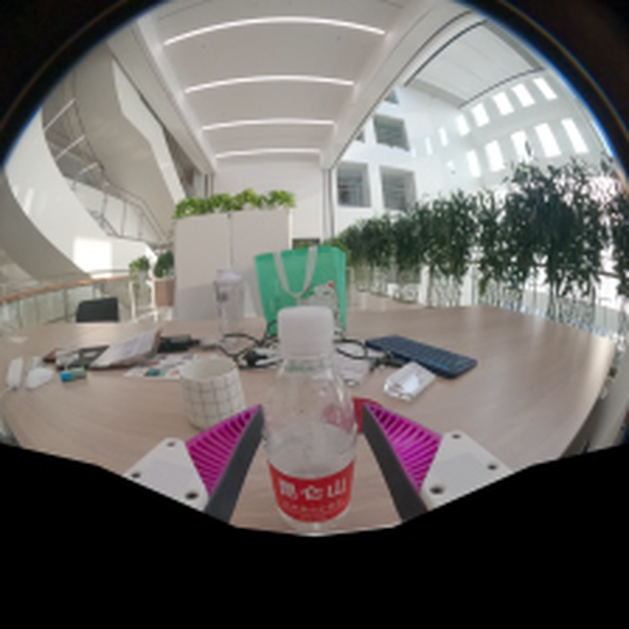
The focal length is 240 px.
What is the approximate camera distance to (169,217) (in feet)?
16.911

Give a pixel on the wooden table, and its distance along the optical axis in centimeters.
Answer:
[520,360], 40.7 centimeters

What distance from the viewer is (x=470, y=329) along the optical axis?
71.2 cm

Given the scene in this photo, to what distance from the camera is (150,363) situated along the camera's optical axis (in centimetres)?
47.6

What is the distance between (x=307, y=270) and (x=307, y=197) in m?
7.114

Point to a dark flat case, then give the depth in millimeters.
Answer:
(428, 355), 479 millimeters

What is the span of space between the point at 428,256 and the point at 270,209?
206.2cm

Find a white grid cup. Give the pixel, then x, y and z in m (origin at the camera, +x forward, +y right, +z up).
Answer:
[212, 386], at (0.257, -0.120, -0.084)

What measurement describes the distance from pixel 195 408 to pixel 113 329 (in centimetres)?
92.5

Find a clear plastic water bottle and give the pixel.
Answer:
[313,436]

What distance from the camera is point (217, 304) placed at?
66.1 cm

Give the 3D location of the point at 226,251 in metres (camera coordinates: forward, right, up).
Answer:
(2.779, -1.093, 0.751)

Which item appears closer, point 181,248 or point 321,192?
point 181,248

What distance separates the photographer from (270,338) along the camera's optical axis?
0.649m

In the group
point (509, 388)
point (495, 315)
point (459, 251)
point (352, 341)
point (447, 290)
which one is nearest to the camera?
point (509, 388)

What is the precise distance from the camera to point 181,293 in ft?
3.419

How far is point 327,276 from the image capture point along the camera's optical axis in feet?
2.216

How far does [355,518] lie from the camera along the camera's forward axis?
14.5cm

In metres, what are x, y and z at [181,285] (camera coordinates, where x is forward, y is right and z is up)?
(2.723, -1.684, 0.351)

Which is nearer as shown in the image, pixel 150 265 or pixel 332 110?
pixel 150 265

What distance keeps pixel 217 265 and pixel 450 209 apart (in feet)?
9.273
